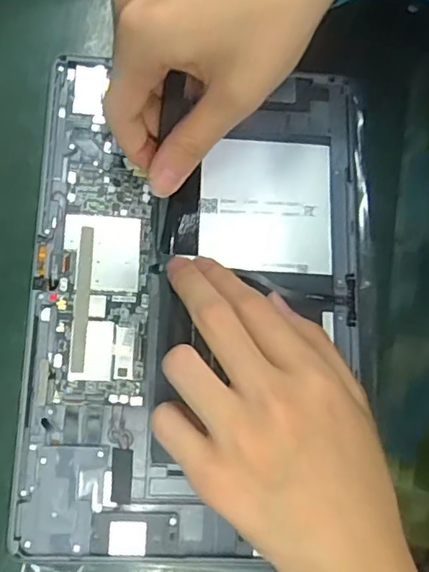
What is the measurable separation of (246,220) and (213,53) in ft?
0.306

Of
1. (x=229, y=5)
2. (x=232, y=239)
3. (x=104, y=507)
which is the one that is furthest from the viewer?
(x=232, y=239)

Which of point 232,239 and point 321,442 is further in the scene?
point 232,239

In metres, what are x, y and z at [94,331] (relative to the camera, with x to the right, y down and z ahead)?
(-0.060, 0.022, 0.277)

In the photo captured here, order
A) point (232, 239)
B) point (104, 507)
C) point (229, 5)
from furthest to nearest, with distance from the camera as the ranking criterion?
point (232, 239)
point (104, 507)
point (229, 5)

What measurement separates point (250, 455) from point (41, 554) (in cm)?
11.1

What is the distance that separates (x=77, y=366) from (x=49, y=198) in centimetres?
8.8

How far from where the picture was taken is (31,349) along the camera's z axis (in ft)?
0.891

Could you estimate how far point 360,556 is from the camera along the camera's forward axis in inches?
9.21

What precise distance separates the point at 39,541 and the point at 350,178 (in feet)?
0.790

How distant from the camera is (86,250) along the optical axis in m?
0.285

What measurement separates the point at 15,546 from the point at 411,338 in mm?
334

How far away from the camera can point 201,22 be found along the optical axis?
0.221m

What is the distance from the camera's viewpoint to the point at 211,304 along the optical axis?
0.808ft

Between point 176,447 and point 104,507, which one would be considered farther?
point 104,507

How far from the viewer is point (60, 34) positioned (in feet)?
1.122

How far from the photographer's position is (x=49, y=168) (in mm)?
291

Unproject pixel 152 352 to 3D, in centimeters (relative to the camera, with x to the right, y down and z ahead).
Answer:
(-3.1, 3.3, 27.9)

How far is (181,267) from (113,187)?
60 millimetres

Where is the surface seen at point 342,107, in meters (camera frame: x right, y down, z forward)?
(0.071, -0.100, 0.320)

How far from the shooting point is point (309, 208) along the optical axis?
305 millimetres

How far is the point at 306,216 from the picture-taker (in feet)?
0.999

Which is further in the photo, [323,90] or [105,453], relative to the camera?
[323,90]
